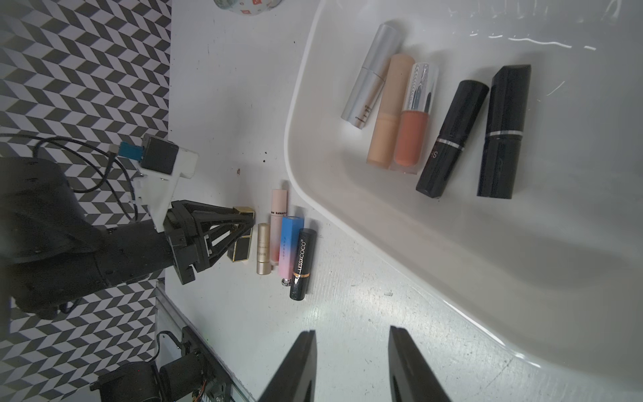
Operator: Teleop check — nudging the hand 4 centimetres forward, would it still be short of the storage box at <452, 243>? Reply YES or NO.
Robot: YES
Operator: Gripper needs to face the beige tube at <387, 111>. What's the shift across and up/down?
Robot: 3.5 centimetres right and 7.3 centimetres up.
Operator: From the fingertips, how would one move along the gripper's axes to arrive at the orange gloss at <414, 136>?
Robot: About 5.3 centimetres right, 5.8 centimetres up and 11.5 centimetres forward.
Operator: Need the left-right offset of the storage box at <452, 243> wrt the fingertips.
Robot: Something like 8.3 centimetres right.
Operator: Could you say whether the round black tube at <452, 139> or the silver tube at <374, 72> is closer to the end effector tips?
Robot: Nearer: the round black tube
Operator: If the gripper were to line up with the lettered black tube at <302, 265>, would it shift left or right?
Robot: I'm going with left.
Operator: In end-effector terms, how much left/right and up/down until the tool tip points at the square black tube at <503, 133>?
Robot: Translate 9.5 centimetres right and 6.6 centimetres up.
